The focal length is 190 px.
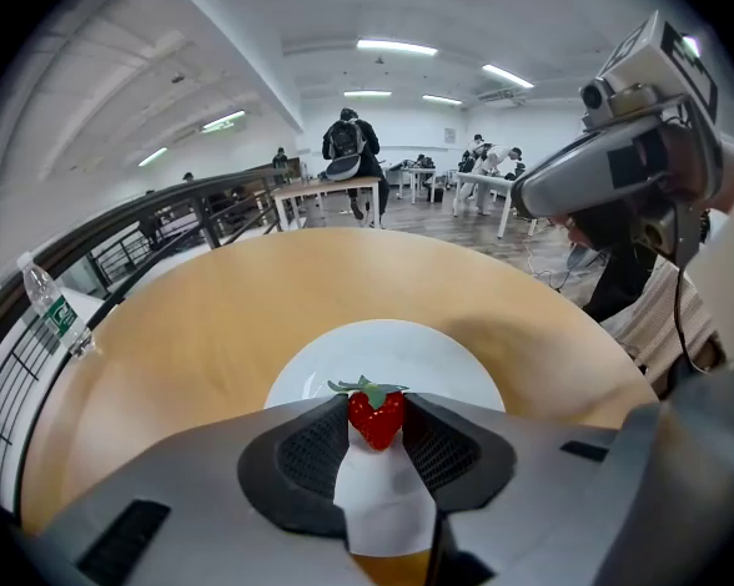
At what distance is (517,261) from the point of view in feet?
5.887

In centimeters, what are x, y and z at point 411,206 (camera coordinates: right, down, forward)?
(94.9, -189.8, 384.7)

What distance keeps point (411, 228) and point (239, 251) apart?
8.641 ft

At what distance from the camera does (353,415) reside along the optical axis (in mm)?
92

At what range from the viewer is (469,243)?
7.117 feet

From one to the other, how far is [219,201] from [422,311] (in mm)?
4374

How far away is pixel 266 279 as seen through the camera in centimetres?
26.9

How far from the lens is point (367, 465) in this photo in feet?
0.271

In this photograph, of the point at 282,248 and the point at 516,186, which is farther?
the point at 282,248

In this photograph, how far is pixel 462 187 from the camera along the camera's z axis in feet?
9.484

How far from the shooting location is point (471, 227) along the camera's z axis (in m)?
2.643

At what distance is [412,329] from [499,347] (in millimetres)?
82

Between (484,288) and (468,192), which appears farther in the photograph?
(468,192)

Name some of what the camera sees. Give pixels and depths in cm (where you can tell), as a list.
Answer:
- white plate [405,357]: 13.9 cm
- small red strawberry [376,417]: 9.0 cm
- plastic bottle [51,311]

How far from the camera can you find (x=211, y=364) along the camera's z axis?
152mm

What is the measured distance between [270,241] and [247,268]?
121 millimetres

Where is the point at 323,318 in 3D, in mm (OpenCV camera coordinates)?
(-45, 27, 193)

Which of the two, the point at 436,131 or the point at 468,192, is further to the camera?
the point at 436,131
